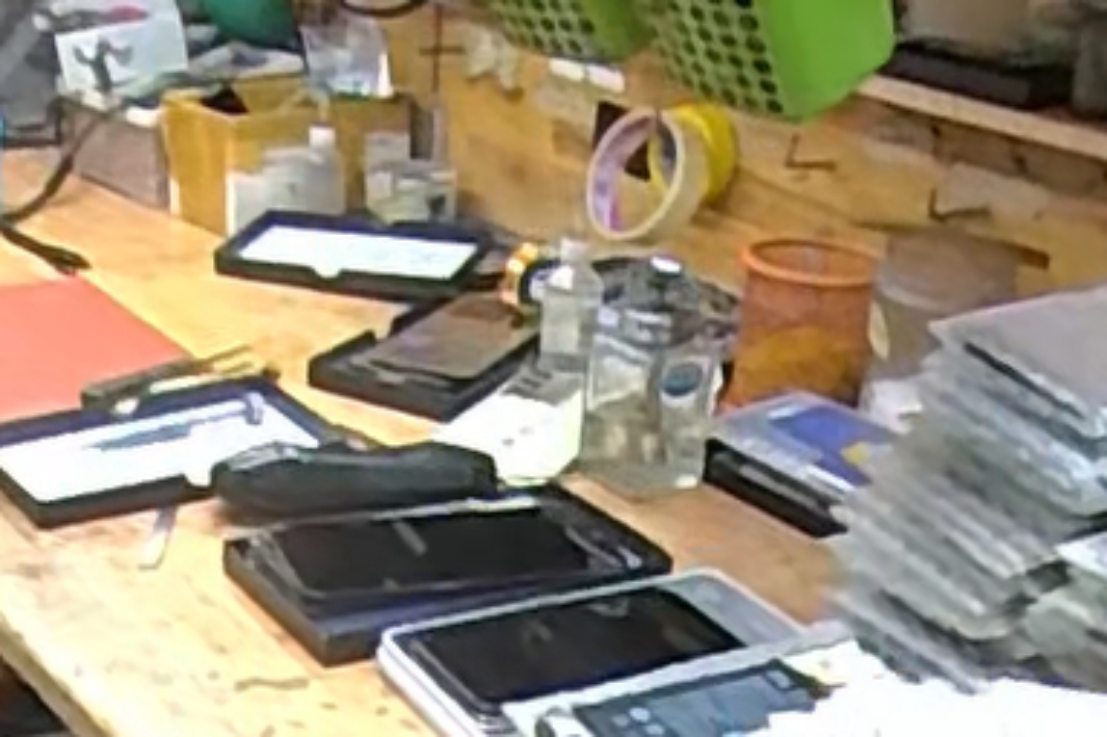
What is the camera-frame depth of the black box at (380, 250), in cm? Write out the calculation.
Edges: (216, 250), (499, 272)
Actual size across the view ≈ 20.9 cm
Size in pixels = √((499 − 216)² + (272 − 250)²) = 284 px
Focal length ≈ 1760 px
Depth = focal length × actual size ÷ size in pixels = 1760 × 20.9 ÷ 284 = 129.5 cm
